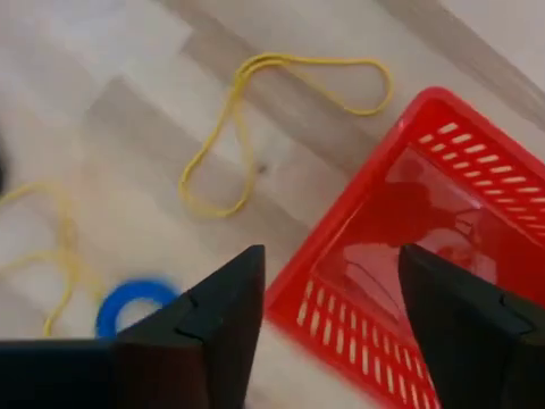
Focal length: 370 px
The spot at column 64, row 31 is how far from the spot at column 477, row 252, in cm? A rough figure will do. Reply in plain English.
distance from the spot at column 477, row 252 to the spot at column 64, row 31 is roughly 24 cm
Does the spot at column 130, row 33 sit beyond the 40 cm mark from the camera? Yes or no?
no
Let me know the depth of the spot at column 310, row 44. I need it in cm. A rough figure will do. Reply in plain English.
The spot at column 310, row 44 has a depth from the camera of 18 cm.
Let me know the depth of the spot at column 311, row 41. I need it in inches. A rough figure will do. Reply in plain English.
The camera sees the spot at column 311, row 41 at a depth of 7 in.
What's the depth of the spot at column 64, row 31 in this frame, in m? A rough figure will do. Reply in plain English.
Along the camera's viewing axis, the spot at column 64, row 31 is 0.20 m out.
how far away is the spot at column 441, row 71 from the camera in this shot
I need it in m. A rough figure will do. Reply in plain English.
The range from the camera to the spot at column 441, row 71 is 0.17 m.
